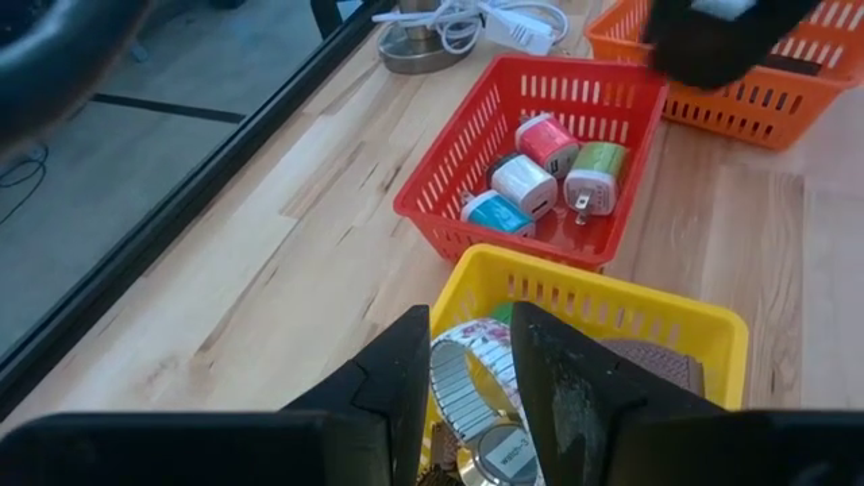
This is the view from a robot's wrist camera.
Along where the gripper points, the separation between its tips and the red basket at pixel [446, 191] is 168 millimeters.
